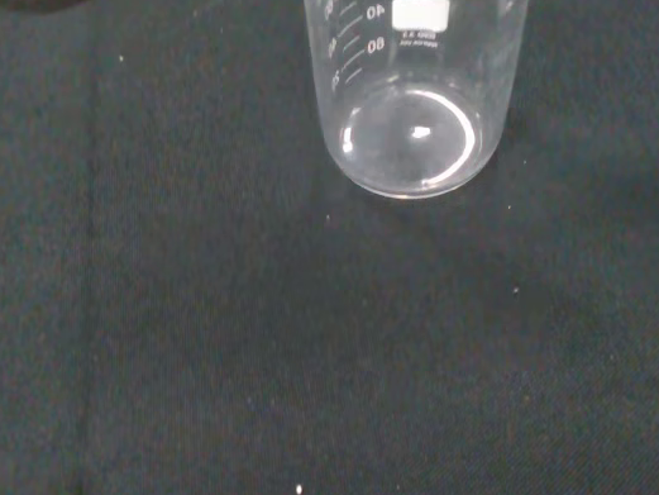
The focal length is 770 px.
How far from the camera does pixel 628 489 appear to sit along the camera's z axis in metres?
0.17

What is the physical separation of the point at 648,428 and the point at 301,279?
88mm

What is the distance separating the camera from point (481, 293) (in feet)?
0.64

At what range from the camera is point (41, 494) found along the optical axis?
6.88 inches

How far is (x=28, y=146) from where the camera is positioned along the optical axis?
0.23 m

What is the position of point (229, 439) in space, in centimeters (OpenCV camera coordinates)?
(-2.3, 4.5, 17.9)

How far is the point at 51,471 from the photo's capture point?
17.7 cm

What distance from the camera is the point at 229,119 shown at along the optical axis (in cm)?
23.0

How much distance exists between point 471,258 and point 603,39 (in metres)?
0.09

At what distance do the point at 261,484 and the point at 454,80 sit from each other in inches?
4.04

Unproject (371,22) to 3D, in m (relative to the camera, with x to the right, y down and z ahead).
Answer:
(0.009, -0.048, 0.168)

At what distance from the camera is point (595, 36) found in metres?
0.24

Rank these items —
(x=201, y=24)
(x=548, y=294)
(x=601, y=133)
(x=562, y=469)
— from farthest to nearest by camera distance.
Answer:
(x=201, y=24) > (x=601, y=133) > (x=548, y=294) > (x=562, y=469)

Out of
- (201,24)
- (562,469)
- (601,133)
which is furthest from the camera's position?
(201,24)

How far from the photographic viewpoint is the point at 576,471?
0.17m

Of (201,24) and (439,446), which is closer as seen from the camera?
(439,446)

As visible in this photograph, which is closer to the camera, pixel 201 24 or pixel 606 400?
pixel 606 400

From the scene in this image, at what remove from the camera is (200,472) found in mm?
175

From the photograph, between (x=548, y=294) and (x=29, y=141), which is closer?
(x=548, y=294)

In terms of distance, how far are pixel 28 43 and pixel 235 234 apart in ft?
0.34

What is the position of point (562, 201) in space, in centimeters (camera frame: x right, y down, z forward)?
(6.1, -1.2, 20.7)

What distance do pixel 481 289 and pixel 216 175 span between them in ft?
0.26

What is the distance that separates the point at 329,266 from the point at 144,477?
2.72 inches
